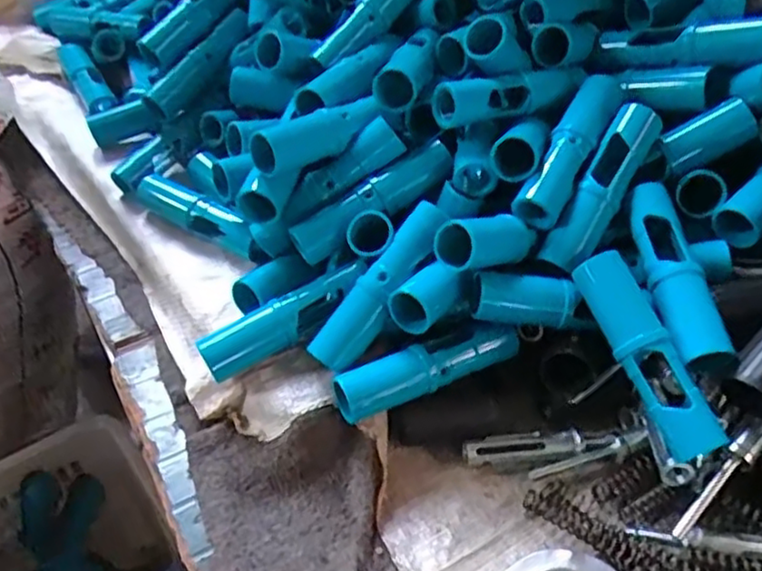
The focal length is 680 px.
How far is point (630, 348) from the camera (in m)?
0.37
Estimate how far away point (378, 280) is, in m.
0.42
